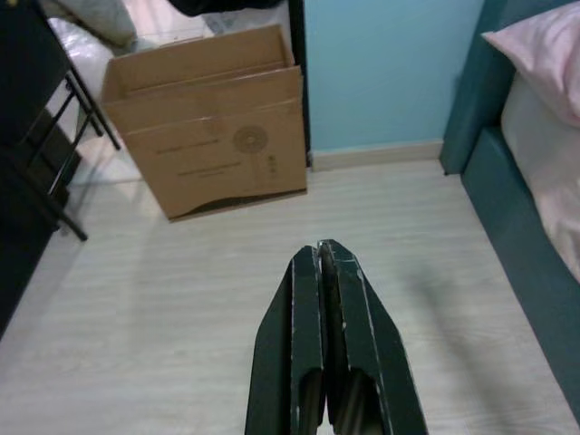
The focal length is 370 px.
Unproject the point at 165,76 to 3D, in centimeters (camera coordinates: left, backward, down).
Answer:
(30.9, -89.7, -33.5)

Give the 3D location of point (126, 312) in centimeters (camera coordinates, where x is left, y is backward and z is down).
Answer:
(40.6, -90.4, 23.5)

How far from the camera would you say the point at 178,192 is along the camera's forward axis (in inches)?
38.43

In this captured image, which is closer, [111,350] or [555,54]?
[555,54]

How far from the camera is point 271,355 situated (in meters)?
0.069

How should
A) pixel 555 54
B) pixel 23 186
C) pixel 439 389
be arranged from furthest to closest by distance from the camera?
1. pixel 23 186
2. pixel 439 389
3. pixel 555 54

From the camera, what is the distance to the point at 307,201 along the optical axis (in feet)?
3.490

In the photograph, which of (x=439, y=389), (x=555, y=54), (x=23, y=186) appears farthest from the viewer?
(x=23, y=186)

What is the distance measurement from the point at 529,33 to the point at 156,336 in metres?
0.995

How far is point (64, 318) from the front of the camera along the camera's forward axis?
907 millimetres

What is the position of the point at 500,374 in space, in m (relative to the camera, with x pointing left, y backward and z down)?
(-0.424, -0.762, 0.326)

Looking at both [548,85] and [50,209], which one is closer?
[548,85]

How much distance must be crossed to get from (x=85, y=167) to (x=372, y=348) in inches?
53.66

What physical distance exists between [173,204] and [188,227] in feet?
0.259

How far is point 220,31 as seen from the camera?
1.122 metres

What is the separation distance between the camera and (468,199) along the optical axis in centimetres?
102.1

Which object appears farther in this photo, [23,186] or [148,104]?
[23,186]

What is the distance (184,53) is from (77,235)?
57.0cm

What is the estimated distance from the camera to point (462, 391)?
0.751 meters

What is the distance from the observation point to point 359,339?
0.069m

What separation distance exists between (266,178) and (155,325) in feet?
1.498

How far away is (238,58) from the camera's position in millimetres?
915

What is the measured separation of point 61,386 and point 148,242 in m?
0.382
